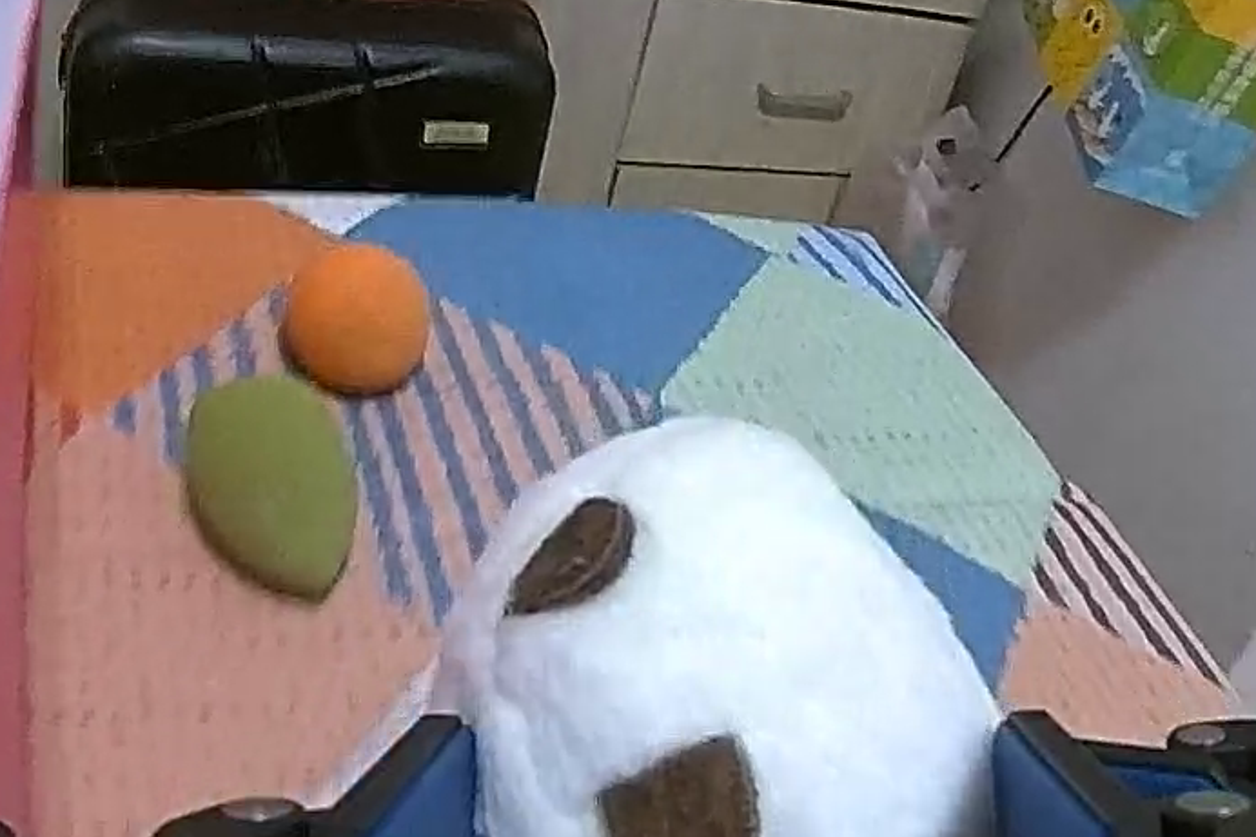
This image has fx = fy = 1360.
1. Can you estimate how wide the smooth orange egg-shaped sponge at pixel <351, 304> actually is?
About 0.040 meters.
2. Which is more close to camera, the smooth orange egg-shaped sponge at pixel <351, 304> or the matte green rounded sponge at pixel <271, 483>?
The matte green rounded sponge, I think.
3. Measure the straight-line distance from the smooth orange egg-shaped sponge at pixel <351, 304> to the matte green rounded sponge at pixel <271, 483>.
Best guess: 0.074 meters.
